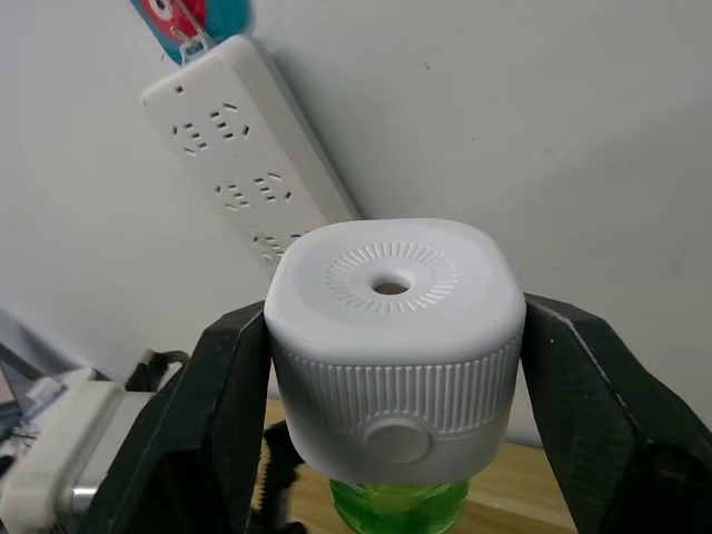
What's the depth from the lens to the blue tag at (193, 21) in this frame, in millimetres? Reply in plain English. It's about 228 mm away.
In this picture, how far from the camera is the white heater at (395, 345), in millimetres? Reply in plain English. 78 mm or so.
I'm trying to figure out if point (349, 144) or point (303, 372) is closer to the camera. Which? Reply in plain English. That would be point (303, 372).
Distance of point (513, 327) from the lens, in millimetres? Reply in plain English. Maybe 82 mm.
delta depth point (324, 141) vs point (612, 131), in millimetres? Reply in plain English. It's 70 mm deeper.
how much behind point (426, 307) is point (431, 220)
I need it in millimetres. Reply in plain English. By about 35 mm.
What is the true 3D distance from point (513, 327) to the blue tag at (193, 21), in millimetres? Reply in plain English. Approximately 233 mm.
